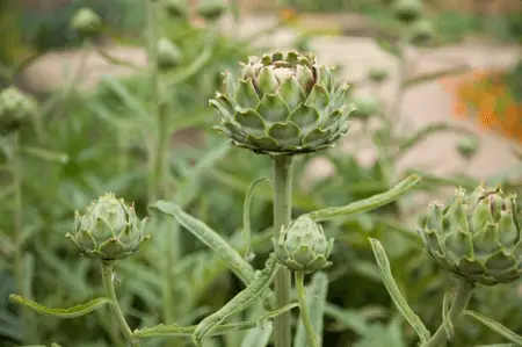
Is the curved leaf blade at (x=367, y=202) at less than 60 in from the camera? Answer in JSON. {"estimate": true}
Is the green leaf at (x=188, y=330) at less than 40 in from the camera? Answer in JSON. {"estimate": true}
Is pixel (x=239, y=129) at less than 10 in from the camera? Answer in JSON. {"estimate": false}
